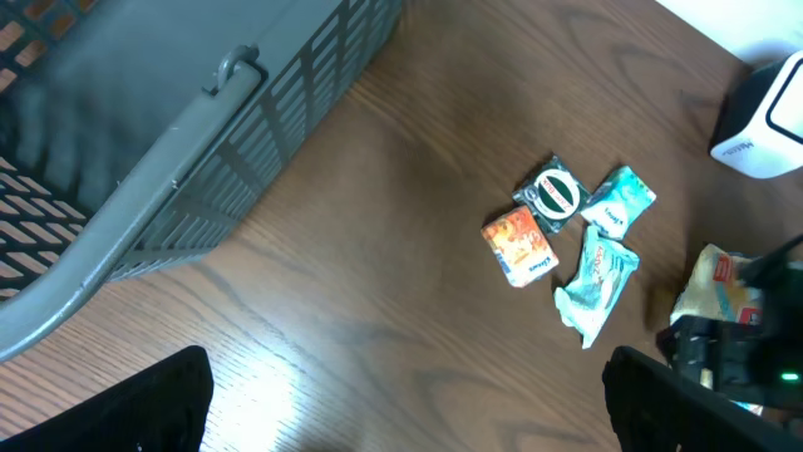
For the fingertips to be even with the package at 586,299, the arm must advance 11.5 inches.
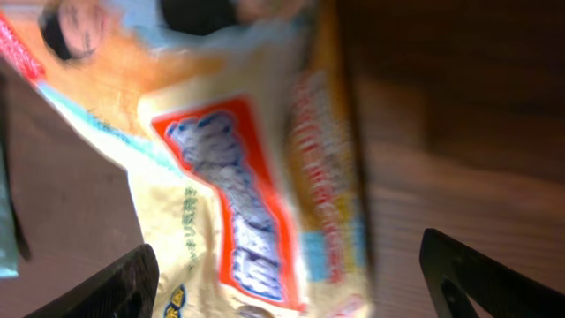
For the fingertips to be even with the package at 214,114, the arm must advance 0.6 inches.
